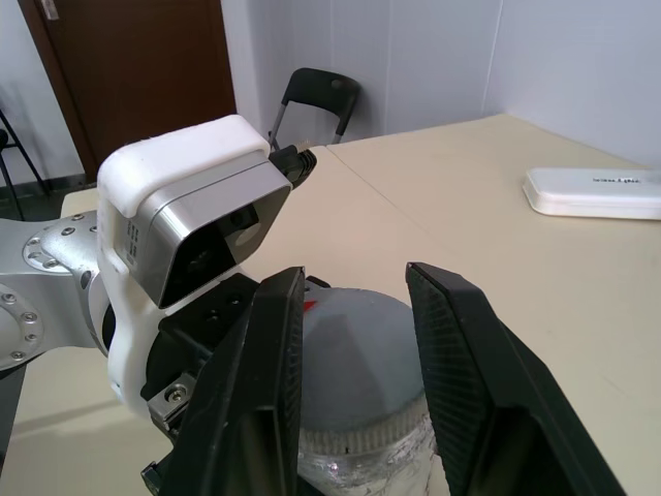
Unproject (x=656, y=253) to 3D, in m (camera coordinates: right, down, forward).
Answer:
(0.324, 0.005, 0.390)

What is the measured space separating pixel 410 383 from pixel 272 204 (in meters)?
0.06

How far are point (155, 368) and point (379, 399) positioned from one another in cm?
7.3

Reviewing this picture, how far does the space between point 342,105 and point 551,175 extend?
688 mm

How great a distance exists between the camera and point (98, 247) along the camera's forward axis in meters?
0.11

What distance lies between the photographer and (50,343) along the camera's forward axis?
182mm

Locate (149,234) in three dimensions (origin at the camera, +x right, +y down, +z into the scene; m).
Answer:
(-0.039, -0.003, 0.090)

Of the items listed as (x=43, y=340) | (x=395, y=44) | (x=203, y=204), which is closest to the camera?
(x=203, y=204)

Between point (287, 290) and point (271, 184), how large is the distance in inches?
1.30

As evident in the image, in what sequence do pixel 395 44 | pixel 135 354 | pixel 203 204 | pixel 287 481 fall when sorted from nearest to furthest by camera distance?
pixel 287 481
pixel 203 204
pixel 135 354
pixel 395 44

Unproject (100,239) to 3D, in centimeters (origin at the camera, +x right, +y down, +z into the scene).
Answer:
(-6.0, -0.2, 10.9)

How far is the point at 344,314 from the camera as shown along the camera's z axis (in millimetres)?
122

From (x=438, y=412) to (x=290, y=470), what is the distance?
0.102 ft

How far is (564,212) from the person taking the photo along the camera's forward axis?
446mm

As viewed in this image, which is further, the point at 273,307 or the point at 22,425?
the point at 22,425

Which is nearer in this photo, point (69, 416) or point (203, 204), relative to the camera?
point (203, 204)

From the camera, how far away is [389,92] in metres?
0.97

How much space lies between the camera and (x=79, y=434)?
26.8 centimetres

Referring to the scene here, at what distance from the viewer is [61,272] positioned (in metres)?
0.16

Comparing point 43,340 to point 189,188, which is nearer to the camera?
point 189,188

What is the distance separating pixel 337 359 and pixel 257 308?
0.141 ft

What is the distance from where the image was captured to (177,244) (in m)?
0.09

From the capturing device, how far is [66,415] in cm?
27.9
